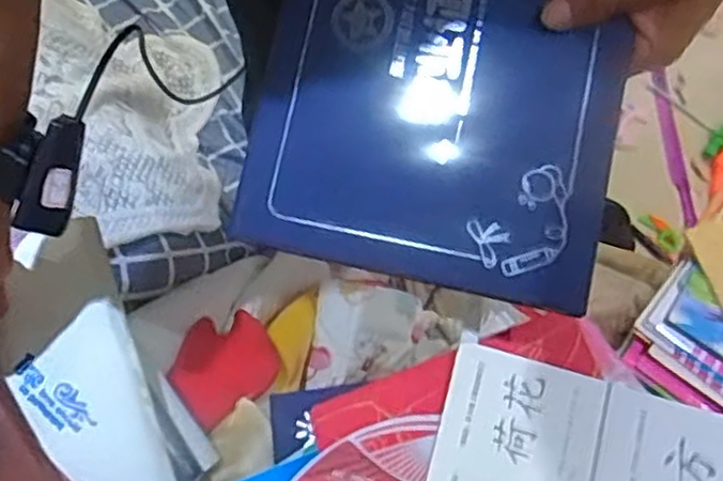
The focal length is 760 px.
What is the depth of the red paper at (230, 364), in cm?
81.0
